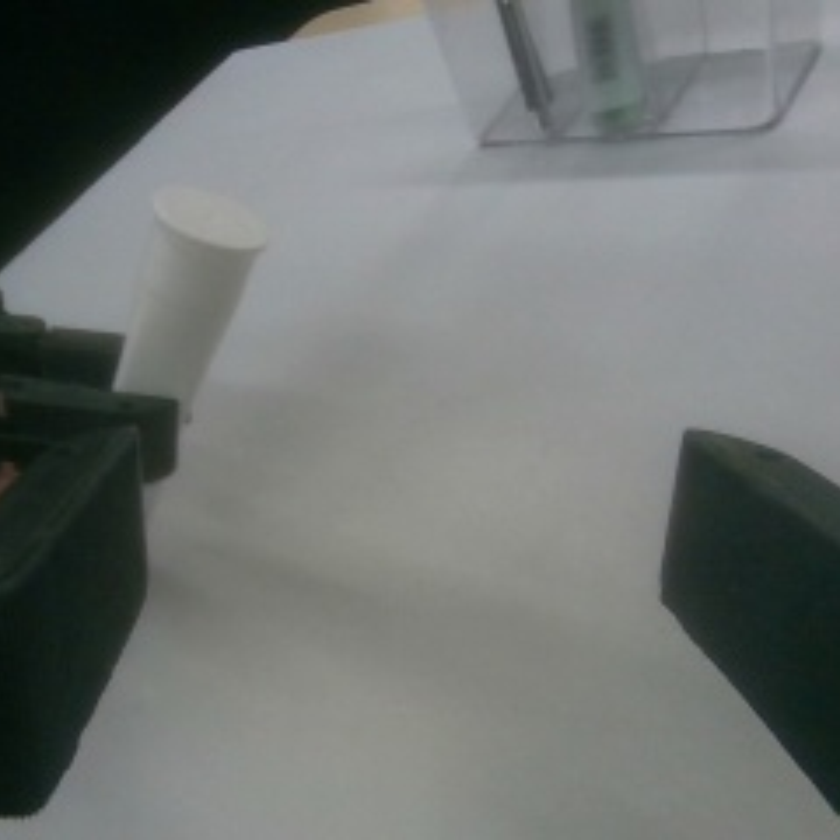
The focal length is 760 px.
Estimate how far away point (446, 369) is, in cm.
26.0
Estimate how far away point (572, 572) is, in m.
0.189
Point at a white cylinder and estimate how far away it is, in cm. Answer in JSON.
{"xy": [208, 236], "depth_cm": 16.4}
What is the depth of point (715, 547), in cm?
9.0
